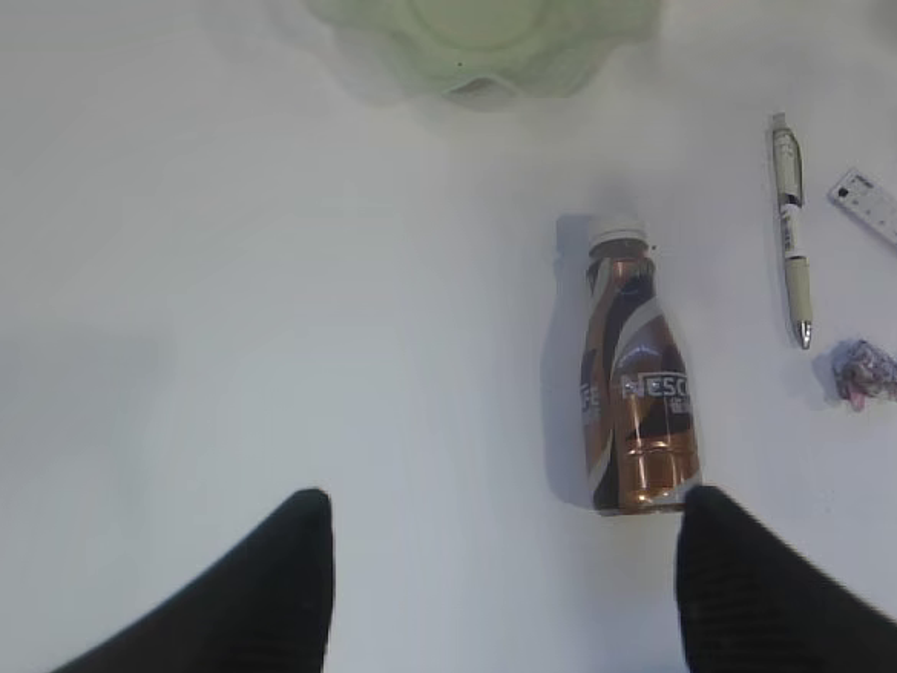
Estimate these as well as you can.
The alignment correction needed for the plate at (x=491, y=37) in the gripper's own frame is 0.6 centimetres to the left and 8.1 centimetres up.
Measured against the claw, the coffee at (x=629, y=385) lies right.
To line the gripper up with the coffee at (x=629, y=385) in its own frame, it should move 6.6 centimetres to the right and 8.6 centimetres down.
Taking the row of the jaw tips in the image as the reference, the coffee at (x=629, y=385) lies above it.
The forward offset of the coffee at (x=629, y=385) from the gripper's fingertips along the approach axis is 25.1 centimetres.
